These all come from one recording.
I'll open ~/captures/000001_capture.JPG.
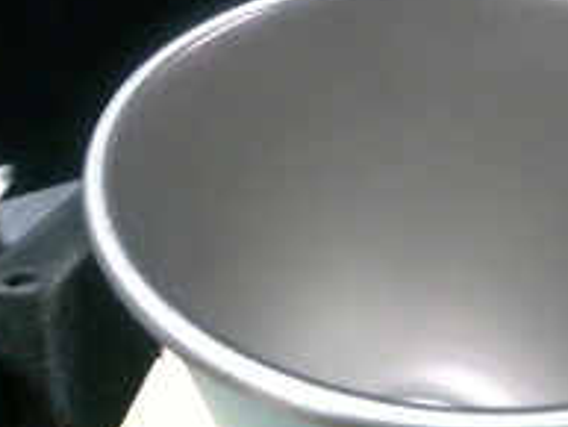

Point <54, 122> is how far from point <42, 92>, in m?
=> 0.054 meters
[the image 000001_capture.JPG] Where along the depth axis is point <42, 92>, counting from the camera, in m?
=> 1.004 meters
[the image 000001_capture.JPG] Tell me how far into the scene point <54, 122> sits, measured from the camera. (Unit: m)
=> 1.040 meters
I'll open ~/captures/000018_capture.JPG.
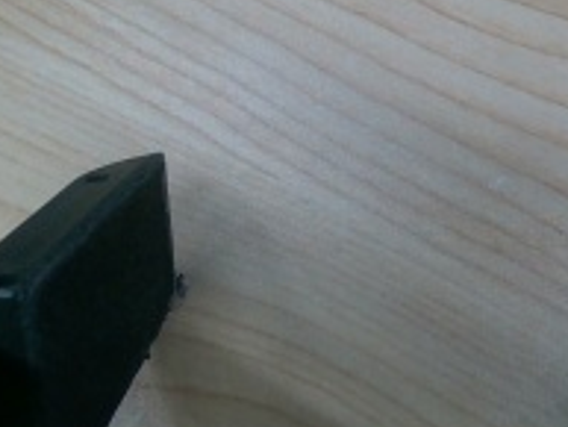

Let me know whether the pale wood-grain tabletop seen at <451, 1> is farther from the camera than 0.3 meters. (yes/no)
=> No
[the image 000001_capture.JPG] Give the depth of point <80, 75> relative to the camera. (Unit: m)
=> 1.018 meters
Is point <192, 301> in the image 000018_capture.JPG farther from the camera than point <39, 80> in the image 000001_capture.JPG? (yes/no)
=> No
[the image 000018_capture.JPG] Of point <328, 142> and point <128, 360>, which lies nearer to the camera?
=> Point <128, 360>
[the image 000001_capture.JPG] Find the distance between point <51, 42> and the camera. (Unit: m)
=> 0.972 meters
